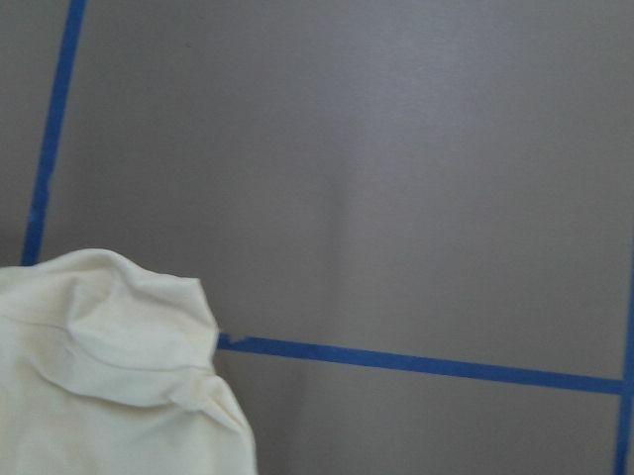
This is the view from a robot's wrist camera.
The distance from the camera to pixel (494, 197) comes out to 31.0 cm.
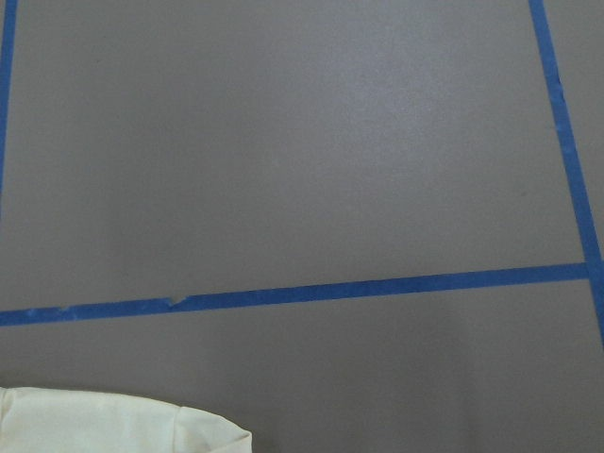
The distance from the camera to pixel (69, 110) comes out to 32.1 cm.
